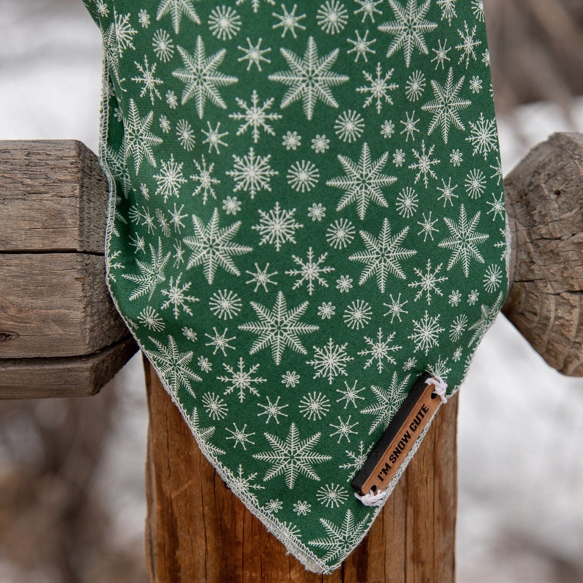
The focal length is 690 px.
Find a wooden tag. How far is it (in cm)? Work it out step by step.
Position in the image: (398, 437)
Edges: (361, 494), (436, 381)
Span in the image = sqrt((436 - 361)^2 + (494 - 381)^2) = 136 px
Actual span: about 5.0 cm
Distance = focal length * actual span / span in the image = 690 * 5.0 / 136 = 25.4 cm
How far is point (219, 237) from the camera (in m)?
0.235
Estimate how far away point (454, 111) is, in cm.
25.4
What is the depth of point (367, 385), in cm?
25.0
